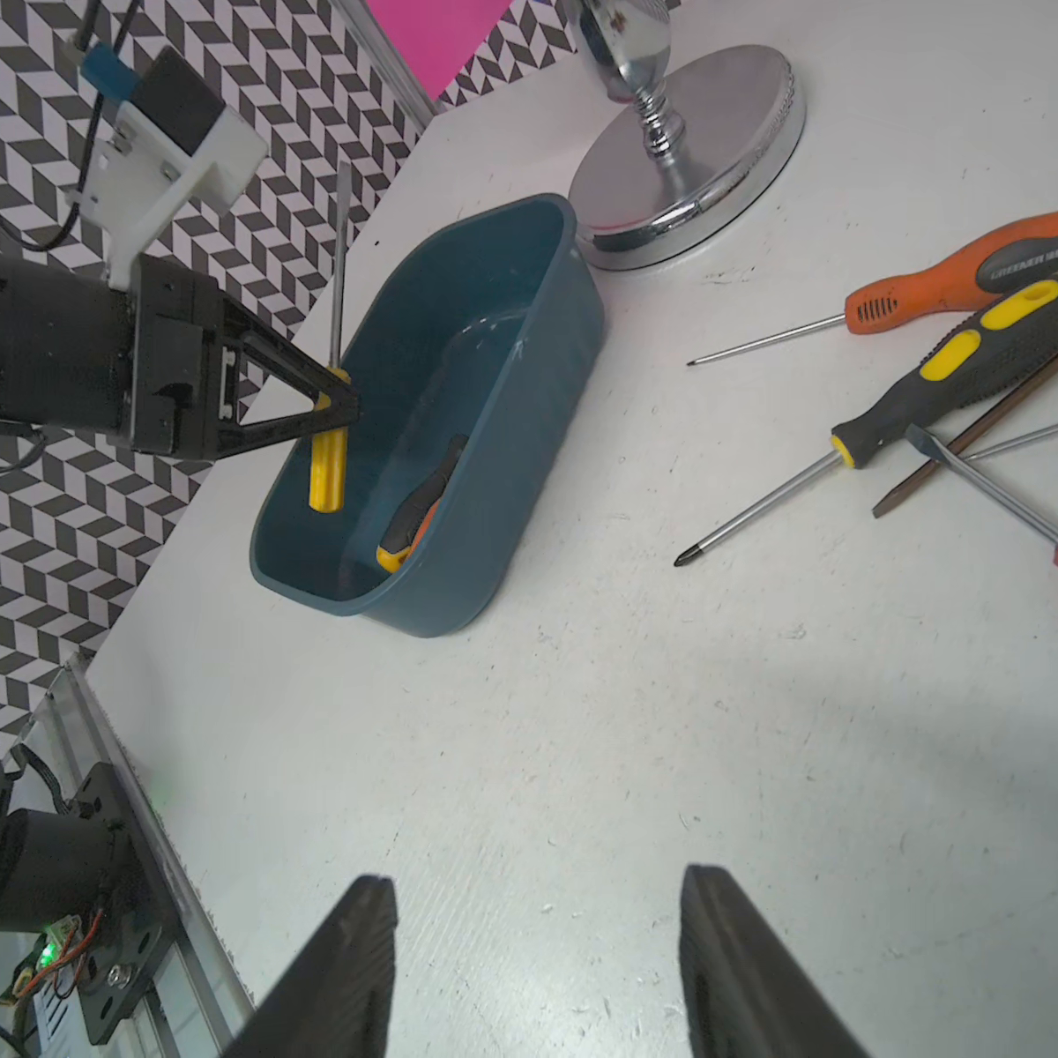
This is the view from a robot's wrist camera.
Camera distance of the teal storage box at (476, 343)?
40.5 cm.
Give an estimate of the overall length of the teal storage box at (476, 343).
23.2 cm.
